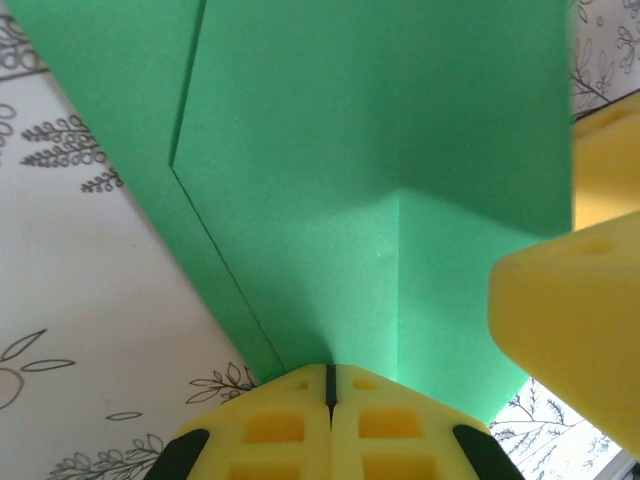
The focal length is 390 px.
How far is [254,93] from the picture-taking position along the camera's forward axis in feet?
0.222

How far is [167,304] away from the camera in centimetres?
7.1

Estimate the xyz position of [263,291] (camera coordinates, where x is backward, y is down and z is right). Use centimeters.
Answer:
(-7.9, 1.0, -1.2)

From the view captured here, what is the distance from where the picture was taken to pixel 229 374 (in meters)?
0.082

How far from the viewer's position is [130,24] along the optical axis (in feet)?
0.186

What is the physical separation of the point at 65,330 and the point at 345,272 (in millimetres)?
53

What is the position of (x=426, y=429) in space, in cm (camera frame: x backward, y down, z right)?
(-6.3, 3.1, 1.7)

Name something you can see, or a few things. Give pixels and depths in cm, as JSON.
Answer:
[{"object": "table", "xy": [90, 300], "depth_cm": 6.5}, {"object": "sheet", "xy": [380, 150], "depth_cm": 8.3}]

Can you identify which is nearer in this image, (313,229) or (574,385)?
(574,385)

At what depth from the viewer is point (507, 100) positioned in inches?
3.24

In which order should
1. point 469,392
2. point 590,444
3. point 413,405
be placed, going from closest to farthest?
point 413,405, point 469,392, point 590,444

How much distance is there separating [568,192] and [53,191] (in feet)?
0.334

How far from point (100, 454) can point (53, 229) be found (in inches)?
1.74

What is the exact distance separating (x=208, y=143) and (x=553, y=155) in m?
0.074

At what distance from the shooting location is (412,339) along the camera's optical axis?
9.8 cm

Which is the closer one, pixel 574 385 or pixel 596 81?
pixel 574 385

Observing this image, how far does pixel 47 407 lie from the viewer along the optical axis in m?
0.066

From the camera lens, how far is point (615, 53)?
11.8 cm
